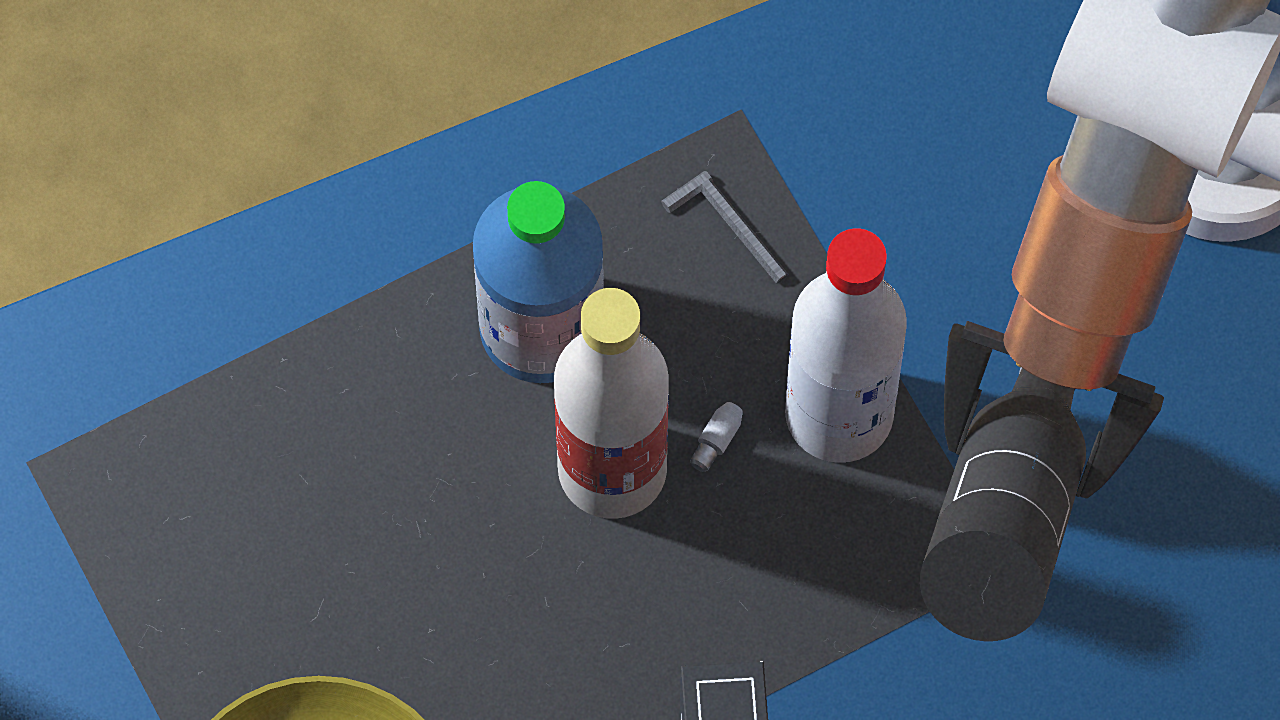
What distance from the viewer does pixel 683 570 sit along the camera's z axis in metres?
2.712

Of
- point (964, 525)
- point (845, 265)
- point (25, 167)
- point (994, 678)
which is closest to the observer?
point (964, 525)

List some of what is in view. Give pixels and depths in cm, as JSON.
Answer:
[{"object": "bottle", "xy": [1005, 513], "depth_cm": 235.0}]

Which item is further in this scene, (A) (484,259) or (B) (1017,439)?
(A) (484,259)

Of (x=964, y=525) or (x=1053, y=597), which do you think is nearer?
(x=964, y=525)

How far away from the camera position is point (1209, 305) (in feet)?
9.080

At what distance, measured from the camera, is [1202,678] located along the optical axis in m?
2.692

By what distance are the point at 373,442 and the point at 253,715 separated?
0.577ft

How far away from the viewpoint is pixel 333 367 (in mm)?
2754

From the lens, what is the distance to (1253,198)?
2.752m

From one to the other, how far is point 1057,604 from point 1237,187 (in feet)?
0.837

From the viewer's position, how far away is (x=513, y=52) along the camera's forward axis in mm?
3690

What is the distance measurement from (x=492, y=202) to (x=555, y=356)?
0.341 feet

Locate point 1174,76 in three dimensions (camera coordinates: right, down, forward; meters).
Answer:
(0.246, -0.130, 2.290)

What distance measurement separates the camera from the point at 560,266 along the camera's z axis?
2628mm

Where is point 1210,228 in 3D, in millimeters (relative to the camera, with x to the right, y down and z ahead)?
(316, -73, 2761)

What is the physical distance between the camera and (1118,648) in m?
2.698

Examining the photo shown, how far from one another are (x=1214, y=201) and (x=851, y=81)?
21.9 cm
